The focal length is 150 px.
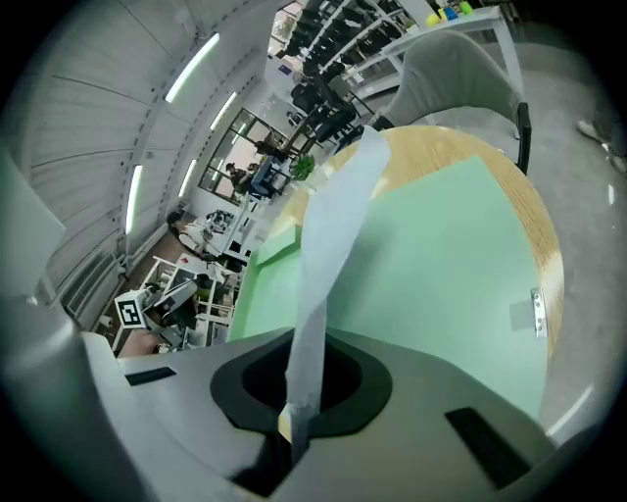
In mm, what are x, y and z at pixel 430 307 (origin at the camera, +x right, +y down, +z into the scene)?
(103, 47, 104)

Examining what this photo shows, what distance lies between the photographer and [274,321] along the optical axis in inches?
10.92

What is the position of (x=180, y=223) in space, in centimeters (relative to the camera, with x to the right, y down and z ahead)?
(-162.6, -37.7, 146.7)

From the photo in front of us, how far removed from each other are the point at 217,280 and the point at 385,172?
3.41 metres

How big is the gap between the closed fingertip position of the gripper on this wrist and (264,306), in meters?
0.26

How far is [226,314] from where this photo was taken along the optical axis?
8.824ft

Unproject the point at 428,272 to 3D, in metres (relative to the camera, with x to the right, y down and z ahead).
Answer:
(0.108, 0.017, 0.116)

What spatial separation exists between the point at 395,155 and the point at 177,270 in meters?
3.64

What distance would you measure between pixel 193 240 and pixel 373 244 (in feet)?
6.51

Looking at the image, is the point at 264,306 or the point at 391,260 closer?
the point at 391,260

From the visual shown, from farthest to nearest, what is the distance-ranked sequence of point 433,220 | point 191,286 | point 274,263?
1. point 274,263
2. point 191,286
3. point 433,220

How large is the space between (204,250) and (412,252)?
6.598 feet

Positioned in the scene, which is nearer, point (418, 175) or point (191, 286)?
point (418, 175)

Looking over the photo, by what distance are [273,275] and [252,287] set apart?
0.10 metres

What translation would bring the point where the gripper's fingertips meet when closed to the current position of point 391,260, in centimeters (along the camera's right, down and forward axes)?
(9.4, -4.5, 4.4)

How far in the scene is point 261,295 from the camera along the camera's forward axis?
369 millimetres

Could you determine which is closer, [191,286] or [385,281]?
[385,281]

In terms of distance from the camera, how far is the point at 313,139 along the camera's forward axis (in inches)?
82.44

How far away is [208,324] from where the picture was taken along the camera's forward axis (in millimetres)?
2098

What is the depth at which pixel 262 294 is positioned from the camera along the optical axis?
1.203 ft

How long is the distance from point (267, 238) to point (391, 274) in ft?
1.47

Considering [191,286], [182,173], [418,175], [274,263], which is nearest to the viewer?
[418,175]

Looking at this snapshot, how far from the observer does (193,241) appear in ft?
4.87

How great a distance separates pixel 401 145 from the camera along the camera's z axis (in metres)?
0.19

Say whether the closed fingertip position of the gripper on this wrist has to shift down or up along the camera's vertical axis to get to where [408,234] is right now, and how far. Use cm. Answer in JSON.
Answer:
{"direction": "up", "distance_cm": 7.3}

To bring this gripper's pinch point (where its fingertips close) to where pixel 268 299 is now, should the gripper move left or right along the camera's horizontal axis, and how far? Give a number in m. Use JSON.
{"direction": "left", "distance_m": 0.093}

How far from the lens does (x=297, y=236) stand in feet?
0.88
